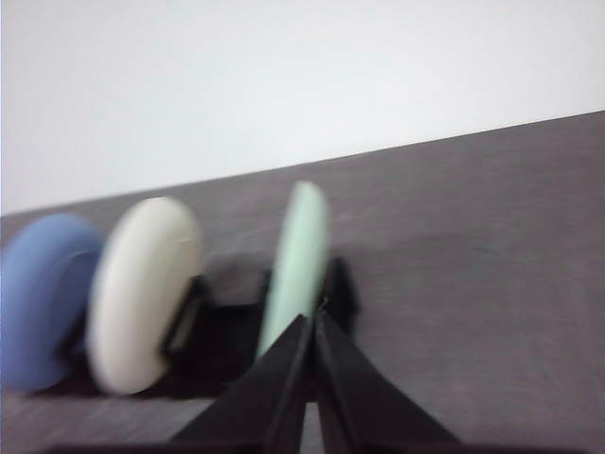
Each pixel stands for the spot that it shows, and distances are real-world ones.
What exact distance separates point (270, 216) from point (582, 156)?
0.458 meters

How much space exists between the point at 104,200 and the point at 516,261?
79.7 centimetres

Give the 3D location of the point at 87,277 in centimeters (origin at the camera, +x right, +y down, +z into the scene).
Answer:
(-25.7, 6.0, 49.4)

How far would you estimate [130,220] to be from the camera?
0.391m

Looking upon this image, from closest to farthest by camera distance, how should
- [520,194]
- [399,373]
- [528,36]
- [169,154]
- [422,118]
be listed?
1. [399,373]
2. [520,194]
3. [528,36]
4. [422,118]
5. [169,154]

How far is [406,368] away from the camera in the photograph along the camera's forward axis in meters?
0.410

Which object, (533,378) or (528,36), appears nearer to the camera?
(533,378)

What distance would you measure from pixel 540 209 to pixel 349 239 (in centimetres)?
24.1

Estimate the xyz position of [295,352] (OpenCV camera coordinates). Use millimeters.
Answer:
(-4, 29, 99)

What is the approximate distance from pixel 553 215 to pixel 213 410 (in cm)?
54.5

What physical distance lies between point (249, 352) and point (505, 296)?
0.907 feet

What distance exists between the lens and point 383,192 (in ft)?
2.154

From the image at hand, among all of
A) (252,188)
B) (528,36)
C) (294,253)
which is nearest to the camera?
(294,253)

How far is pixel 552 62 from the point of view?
64.4 cm

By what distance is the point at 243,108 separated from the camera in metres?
0.754

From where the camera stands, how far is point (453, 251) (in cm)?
51.8

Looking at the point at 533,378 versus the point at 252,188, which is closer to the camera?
the point at 533,378

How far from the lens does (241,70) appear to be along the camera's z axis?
0.714m

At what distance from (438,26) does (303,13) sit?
0.201m

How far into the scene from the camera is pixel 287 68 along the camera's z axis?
704 millimetres

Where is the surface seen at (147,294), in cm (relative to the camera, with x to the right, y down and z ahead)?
(-14.5, 6.1, 38.1)

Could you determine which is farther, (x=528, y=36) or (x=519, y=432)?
(x=528, y=36)

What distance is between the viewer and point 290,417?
8.4cm
